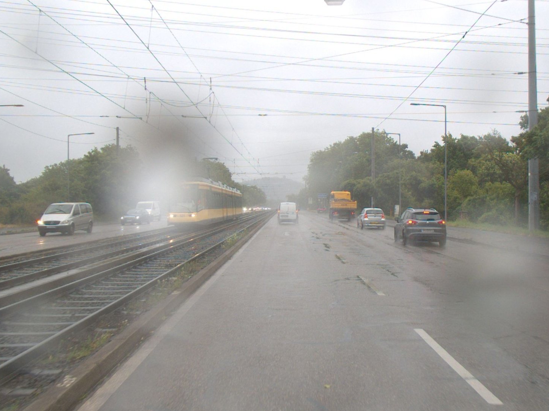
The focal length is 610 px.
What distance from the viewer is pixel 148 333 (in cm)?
715

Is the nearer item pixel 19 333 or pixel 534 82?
pixel 19 333

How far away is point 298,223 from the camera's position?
49978mm

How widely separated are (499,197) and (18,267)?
37.4m

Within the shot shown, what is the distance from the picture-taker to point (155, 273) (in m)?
15.8

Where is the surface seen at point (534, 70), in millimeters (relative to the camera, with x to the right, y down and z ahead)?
(12568, -6255, 28945)

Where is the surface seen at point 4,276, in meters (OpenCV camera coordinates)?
(-6.65, 1.67, 15.42)

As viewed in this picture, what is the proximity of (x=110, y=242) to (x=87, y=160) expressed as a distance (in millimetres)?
50141

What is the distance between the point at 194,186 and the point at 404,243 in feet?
66.5

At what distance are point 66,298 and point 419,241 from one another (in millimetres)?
13415

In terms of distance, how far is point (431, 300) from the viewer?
9.73 metres

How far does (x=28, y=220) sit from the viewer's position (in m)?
51.6

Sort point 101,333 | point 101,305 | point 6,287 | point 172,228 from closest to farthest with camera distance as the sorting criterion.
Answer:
1. point 101,333
2. point 101,305
3. point 6,287
4. point 172,228

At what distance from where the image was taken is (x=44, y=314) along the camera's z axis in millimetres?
9855

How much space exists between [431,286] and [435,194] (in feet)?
142

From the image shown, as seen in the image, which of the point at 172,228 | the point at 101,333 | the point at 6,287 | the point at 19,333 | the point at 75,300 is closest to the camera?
the point at 101,333

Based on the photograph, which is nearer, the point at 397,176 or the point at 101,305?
the point at 101,305

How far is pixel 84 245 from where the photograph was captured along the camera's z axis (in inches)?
967

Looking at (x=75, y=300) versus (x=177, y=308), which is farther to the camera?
(x=75, y=300)

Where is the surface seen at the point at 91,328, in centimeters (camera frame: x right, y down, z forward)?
(-241, 155, 819)

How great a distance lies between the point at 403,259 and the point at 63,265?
986cm

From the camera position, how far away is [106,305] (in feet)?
34.8

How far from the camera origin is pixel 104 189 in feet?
237
